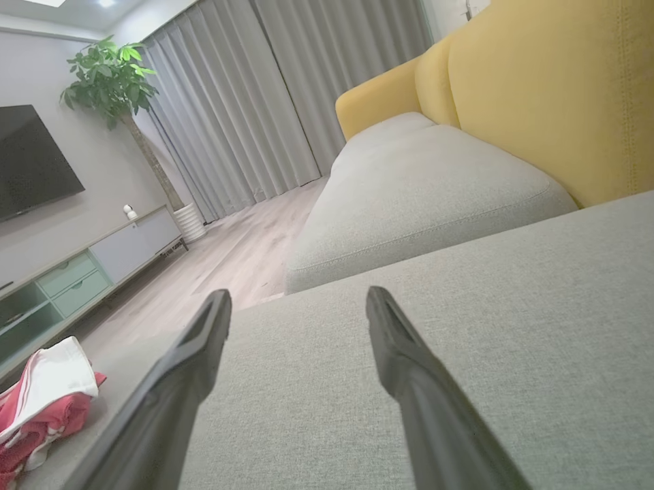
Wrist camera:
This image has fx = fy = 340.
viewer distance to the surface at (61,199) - 241.3 cm
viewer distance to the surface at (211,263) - 239.4 cm
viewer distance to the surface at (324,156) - 388.2 cm
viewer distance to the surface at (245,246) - 247.8 cm
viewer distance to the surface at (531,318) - 27.4 cm
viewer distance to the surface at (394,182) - 88.3 cm
